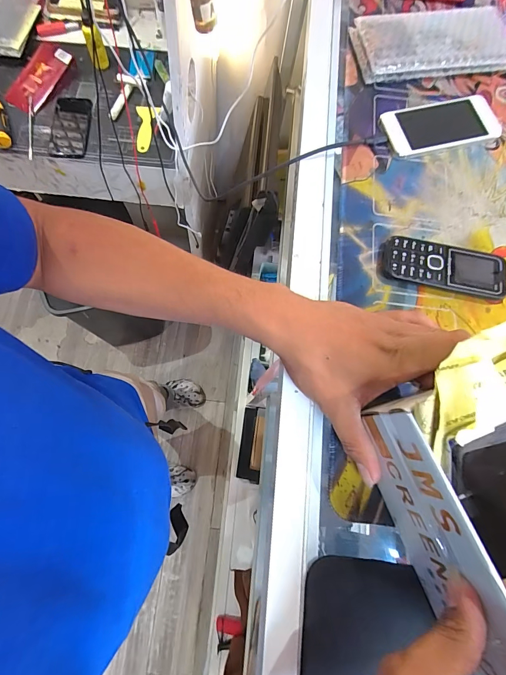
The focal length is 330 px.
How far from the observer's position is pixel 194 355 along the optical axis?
1.356m

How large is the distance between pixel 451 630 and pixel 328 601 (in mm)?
94

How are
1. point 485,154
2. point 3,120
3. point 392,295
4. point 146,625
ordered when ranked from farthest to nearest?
point 146,625 > point 3,120 > point 485,154 > point 392,295

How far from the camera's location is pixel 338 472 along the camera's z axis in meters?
0.276

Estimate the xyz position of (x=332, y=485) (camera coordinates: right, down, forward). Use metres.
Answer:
(0.062, 0.121, 0.273)

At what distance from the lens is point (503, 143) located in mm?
393

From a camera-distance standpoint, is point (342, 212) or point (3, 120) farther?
point (3, 120)

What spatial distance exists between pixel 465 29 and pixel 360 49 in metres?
0.117

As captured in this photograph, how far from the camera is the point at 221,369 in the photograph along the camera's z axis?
1361 mm

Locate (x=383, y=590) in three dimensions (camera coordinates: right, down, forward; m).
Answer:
(0.095, 0.190, 0.255)

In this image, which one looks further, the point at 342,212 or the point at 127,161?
the point at 127,161

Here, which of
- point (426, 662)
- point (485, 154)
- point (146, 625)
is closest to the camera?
point (426, 662)

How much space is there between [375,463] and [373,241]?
0.208m

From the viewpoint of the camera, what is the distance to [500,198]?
1.217 ft

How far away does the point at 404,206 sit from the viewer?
357 millimetres

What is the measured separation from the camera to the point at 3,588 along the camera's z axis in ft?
0.456

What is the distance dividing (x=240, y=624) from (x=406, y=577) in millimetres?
825

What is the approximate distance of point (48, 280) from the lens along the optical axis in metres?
0.279

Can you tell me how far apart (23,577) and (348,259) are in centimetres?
33.3

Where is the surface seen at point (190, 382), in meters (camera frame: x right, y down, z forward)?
(-0.258, 0.181, 1.288)

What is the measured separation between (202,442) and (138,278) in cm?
110.3

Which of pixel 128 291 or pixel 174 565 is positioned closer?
pixel 128 291

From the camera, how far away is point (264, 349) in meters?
1.004
